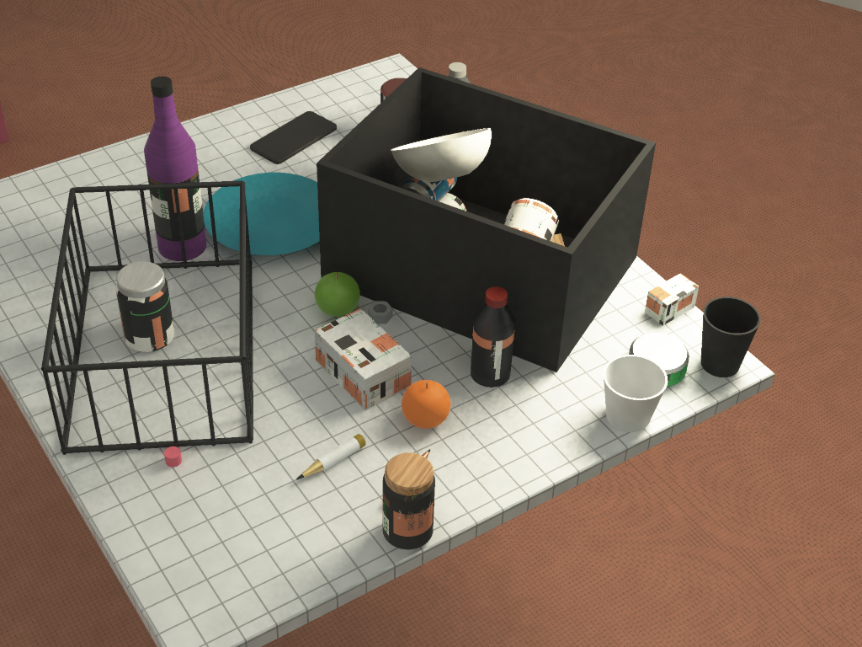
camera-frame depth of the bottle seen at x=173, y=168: 6.4 feet
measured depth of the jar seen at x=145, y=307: 6.0 feet
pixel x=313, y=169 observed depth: 7.4 feet
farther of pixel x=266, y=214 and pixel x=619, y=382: Pixel x=266, y=214
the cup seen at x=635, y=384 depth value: 6.0 feet
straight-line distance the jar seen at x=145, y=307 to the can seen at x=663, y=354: 2.4 feet
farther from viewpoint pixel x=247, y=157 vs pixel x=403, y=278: Pixel x=247, y=157
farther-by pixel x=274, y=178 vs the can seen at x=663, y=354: 1.0 feet
